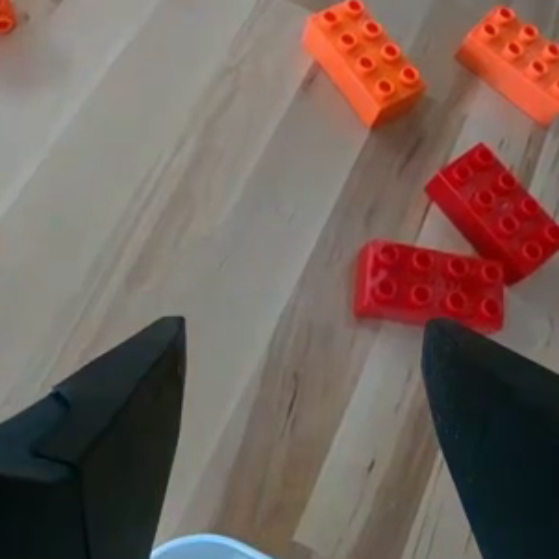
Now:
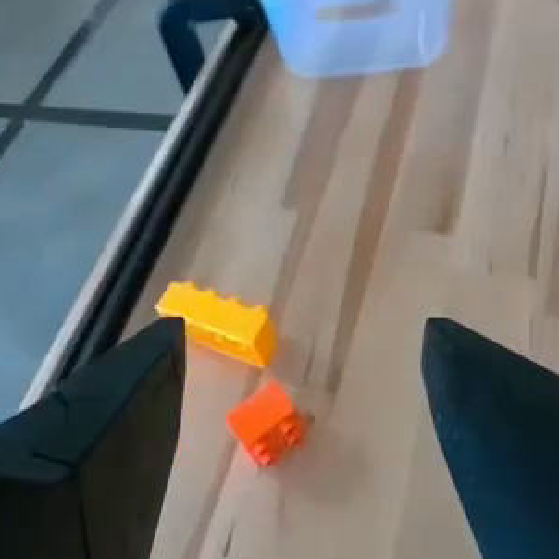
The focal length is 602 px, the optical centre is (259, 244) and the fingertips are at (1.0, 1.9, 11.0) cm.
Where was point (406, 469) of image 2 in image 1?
[99, 77]
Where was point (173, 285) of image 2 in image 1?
out of view
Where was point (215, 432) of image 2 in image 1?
out of view
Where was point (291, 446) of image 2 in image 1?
out of view
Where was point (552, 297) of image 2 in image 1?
out of view
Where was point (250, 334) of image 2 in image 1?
out of view
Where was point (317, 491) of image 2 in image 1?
[10, 78]
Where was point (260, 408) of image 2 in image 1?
out of view
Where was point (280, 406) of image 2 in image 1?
out of view
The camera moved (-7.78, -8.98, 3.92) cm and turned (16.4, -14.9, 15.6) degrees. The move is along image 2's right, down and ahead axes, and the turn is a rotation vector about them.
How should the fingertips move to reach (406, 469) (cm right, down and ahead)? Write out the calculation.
Match in image 1: (99, 77)
Lens distortion: small
Without the rotation = (99, 77) rotated by (-16.4, 14.9, -15.6) degrees = (247, 280)
Disparity in y = 280 − 469 = -189 px
Pixels from centre = 280 − 244 = 36 px
Depth = (focal length × move down − pixels from centre × move ahead) / disparity = (602 × (-8.98) − 36 × 3.92) / (-189) = (-5405.96 − 141.12) / (-189) = -5547.08 / (-189) = 29.3 cm
Right of the camera = (x − centre x) × depth / focal length = (406 − 259) × 29.3 / 602 = 7.2 cm
Down from the camera = (y − centre y) × depth / focal length = (469 − 244) × 29.3 / 602 = 11.0 cm
Offset = (right, down, depth) − fingertips = (7.2, 11.0, 29.3) − (1.0, 1.9, 11.0) = (6.2, 9.1, 18.3) cm
Between the fingers? no
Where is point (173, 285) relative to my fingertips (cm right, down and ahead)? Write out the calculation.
Match in image 1: out of view, so can't triangulate
Estimated depth ≈ 35.0 cm
Right of the camera = (x − centre x) × depth / focal length = (173 − 259) × 35.0 / 602 = -5.0 cm
Down from the camera = (y − centre y) × depth / focal length = (285 − 244) × 35.0 / 602 = 2.4 cm
Offset = (right, down, depth) − fingertips = (-5.0, 2.4, 35.0) − (1.0, 1.9, 11.0) = (-6.0, 0.5, 24.0) cm
Between the fingers? no
